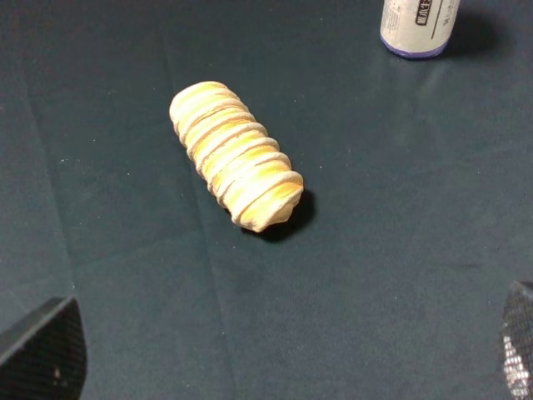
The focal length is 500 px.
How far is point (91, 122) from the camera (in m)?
0.437
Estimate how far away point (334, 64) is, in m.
0.460
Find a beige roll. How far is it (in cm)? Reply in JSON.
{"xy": [251, 178], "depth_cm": 35.9}
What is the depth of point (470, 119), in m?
0.423
